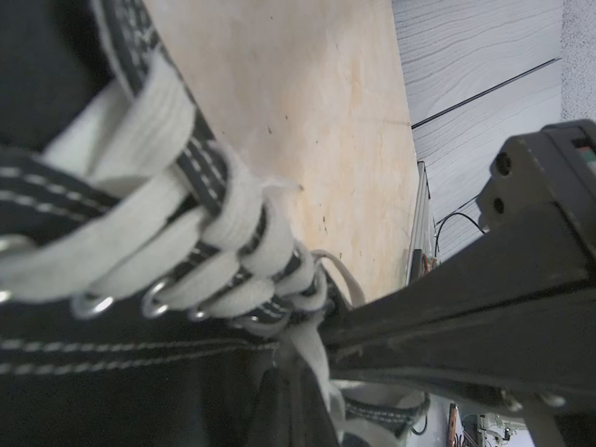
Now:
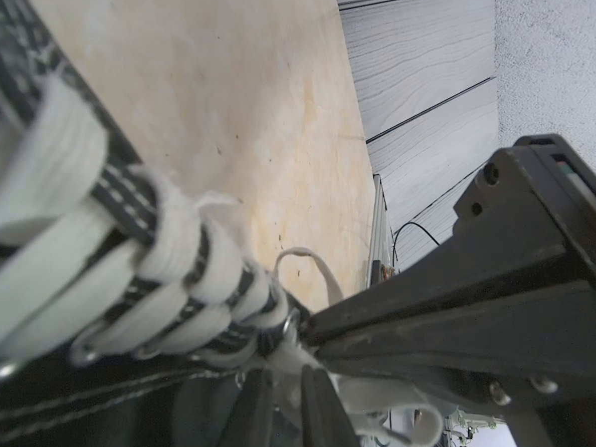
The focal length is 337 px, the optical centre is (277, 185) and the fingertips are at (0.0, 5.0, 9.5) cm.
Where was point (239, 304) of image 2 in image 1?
[283, 281]
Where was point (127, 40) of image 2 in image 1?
[190, 21]
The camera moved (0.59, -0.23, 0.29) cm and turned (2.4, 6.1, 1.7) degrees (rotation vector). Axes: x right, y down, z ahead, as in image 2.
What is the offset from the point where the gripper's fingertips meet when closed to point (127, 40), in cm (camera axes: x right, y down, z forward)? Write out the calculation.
In image 1: (190, 21)
Lens distortion: small
With the camera's turn undone = (190, 21) rotated by (-2.4, -6.1, -1.7) degrees = (148, 36)
Disparity in x = 148 - 127 = 21 px
Pixels from centre = 148 - 277 = -129 px
Depth = (focal length * move right - pixels from centre * move ahead) / disparity = (337 * 0.59 - (-129) * 0.29) / 21 = (198.83 - (-37.41)) / 21 = 236.24 / 21 = 11.2 cm
Right of the camera ~ -5.0 cm
Down from the camera ~ -4.5 cm
Offset = (right, down, depth) - fingertips = (-5.0, -4.5, 11.2) - (0.0, 5.0, 9.5) = (-5.0, -9.5, 1.7) cm
Is that point where the fingertips would close? no
